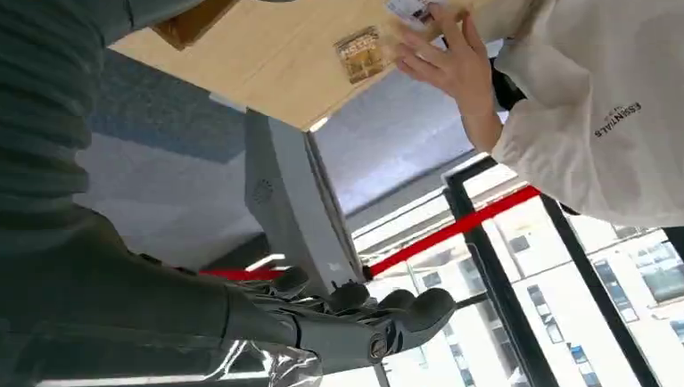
Q: From the camera, how far is point (449, 280)? Report lengths in meters. Just the number.
A: 3.9
Q: Estimate, in the real 3D scene, the distance from point (259, 169) to point (287, 161). Report lengths in meters. Just the number.
A: 0.1
Q: Pick the farther one: point (604, 308) or point (281, 105).
A: point (604, 308)
Q: how far away is point (259, 169) from the camera in this shot
Report lengths in meters. Just the number.
A: 1.4
Q: Can you tell how far point (576, 384) is from the camera? Report lengths in meters. Just the number.
A: 3.1
